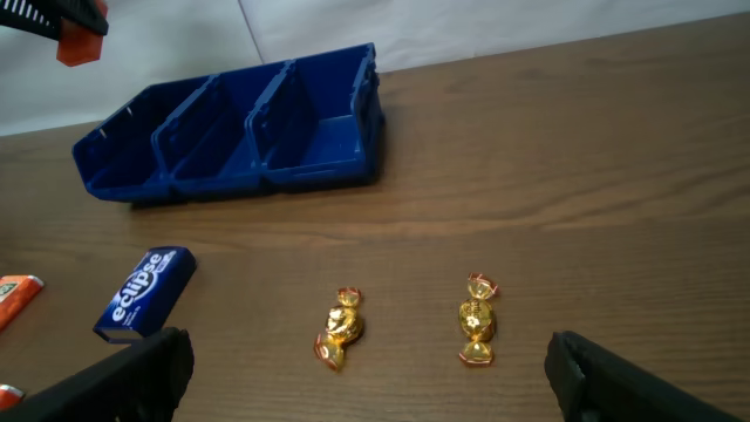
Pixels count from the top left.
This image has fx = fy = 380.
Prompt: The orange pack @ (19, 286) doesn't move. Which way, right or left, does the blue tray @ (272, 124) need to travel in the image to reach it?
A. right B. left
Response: B. left

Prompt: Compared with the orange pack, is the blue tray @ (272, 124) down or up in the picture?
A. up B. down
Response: A. up

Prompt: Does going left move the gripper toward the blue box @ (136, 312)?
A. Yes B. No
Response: A. Yes

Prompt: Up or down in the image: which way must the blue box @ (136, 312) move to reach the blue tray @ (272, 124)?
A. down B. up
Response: B. up

